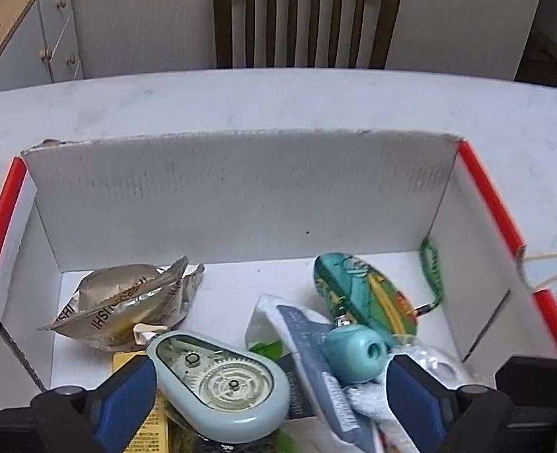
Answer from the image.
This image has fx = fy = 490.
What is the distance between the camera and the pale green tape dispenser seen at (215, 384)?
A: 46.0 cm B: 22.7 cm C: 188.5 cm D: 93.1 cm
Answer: B
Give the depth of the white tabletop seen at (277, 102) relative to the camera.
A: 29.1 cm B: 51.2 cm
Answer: B
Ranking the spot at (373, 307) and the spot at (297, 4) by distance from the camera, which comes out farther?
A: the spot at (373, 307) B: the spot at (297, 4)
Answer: B
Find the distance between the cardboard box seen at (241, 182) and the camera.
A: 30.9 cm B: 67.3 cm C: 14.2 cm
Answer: A
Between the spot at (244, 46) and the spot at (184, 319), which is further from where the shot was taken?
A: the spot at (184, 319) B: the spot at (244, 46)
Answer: B
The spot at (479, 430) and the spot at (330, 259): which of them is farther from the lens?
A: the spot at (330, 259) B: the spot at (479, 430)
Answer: A
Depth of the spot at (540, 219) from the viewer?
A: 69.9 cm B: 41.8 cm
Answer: B
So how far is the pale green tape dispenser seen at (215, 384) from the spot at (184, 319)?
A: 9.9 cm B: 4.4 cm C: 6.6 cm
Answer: A
